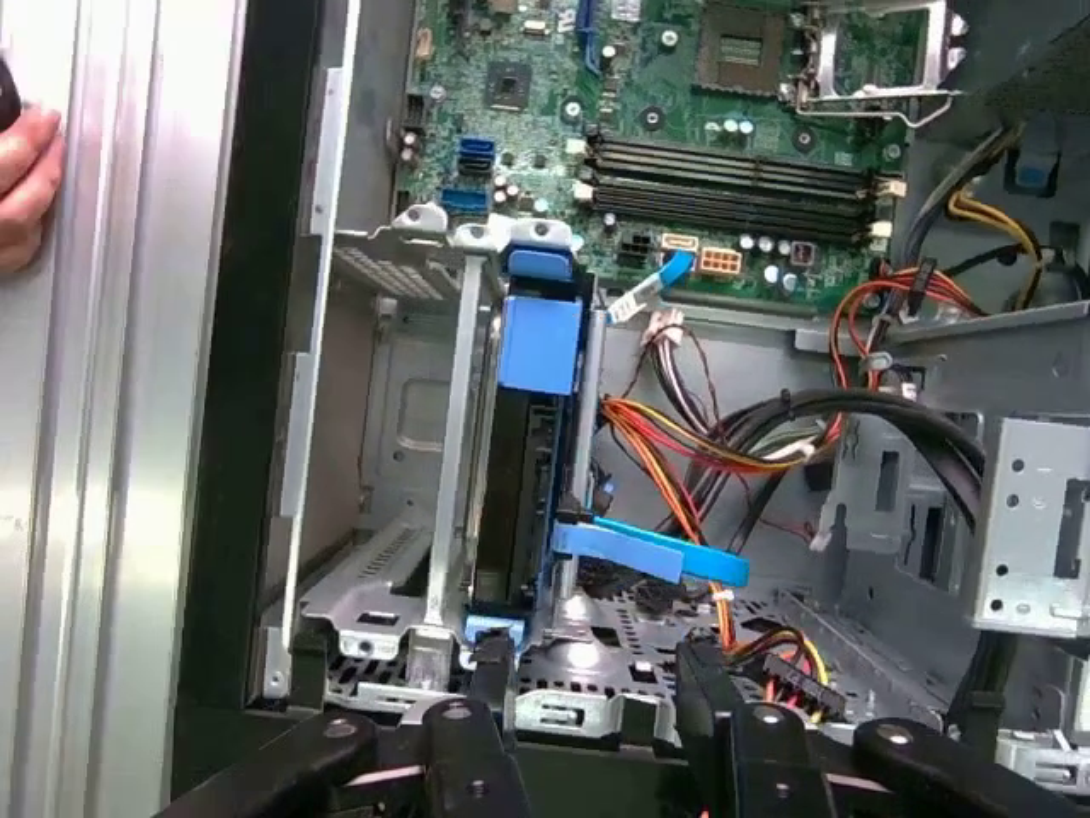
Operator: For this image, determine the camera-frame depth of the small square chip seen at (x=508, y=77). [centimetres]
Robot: Roughly 33.0cm.
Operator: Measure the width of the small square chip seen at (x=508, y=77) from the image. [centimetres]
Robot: 2.2cm
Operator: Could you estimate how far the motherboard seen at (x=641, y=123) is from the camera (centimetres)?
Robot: Maybe 33.2cm.
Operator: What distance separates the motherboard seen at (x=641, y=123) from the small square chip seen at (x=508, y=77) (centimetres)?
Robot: approx 6.9cm
